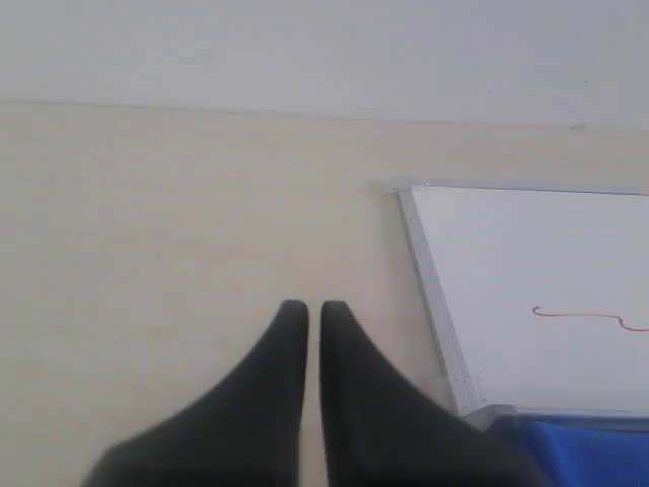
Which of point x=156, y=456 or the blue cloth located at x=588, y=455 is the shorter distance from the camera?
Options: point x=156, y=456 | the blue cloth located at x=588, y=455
point x=156, y=456
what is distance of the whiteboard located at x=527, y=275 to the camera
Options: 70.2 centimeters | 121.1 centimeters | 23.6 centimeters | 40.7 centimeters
40.7 centimeters
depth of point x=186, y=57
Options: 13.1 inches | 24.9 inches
24.9 inches
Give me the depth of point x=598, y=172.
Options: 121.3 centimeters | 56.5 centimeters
56.5 centimeters
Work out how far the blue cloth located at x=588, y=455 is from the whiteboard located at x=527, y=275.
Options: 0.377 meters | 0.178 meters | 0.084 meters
0.178 meters
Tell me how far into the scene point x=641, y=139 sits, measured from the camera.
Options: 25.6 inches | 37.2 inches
25.6 inches
